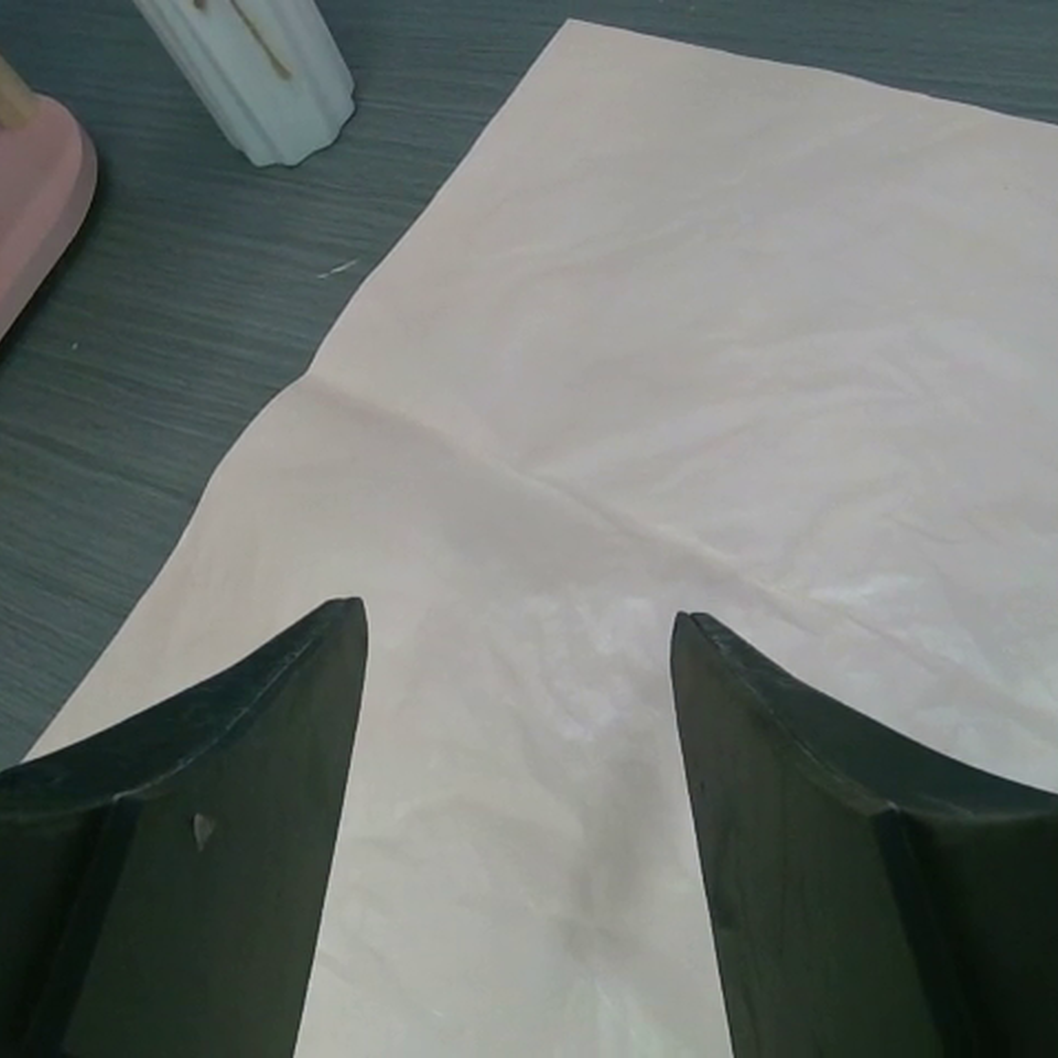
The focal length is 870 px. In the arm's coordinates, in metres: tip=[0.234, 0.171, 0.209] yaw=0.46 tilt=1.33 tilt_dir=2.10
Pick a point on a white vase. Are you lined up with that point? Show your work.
White vase: at (258, 60)
Going straight down, the gripper lands at: (649, 795)
Gap right in the image ≈ -0.171 m
Gap up in the image ≈ 0.357 m
Image right, in the arm's axes = (cos(yaw), sin(yaw)) = (cos(0.46), sin(0.46)) = (0.896, 0.444)
Image up, in the arm's axes = (-sin(yaw), cos(yaw)) = (-0.444, 0.896)
Move = gap right × image right + gap up × image up = -0.171 × (0.896, 0.444) + 0.357 × (-0.444, 0.896) = (-0.312, 0.244) m
Goal = tip + move = (0.234, 0.171) + (-0.312, 0.244) = (-0.078, 0.415) m
Distance to move = √((-0.312)² + 0.244²) = 0.396 m
Lined up (within 0.02 m)? 0.396 ≥ 0.02, so no
